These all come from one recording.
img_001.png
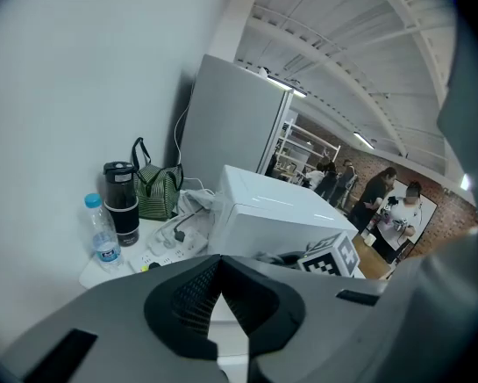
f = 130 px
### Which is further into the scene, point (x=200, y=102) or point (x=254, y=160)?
point (x=254, y=160)

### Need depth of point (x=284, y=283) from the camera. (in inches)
about 2.4 in

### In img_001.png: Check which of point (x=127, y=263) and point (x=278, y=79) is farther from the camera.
point (x=278, y=79)

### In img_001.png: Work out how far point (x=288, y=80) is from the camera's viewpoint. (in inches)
about 98.8 in

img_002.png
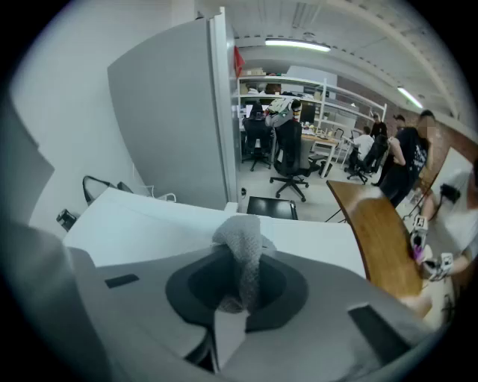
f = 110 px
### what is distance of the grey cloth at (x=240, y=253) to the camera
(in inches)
about 3.4 in

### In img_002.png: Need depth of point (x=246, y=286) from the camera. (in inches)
about 3.1 in

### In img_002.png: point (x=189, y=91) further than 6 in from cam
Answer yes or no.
yes

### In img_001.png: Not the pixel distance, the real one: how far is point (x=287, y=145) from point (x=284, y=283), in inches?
about 150.3 in

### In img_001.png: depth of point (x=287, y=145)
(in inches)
about 134.4 in

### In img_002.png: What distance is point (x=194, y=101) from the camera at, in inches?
about 13.2 in

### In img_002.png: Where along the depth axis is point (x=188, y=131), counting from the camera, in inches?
about 16.4 in

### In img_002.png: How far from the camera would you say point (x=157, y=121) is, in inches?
about 14.7 in

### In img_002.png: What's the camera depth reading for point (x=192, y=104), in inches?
about 13.4 in

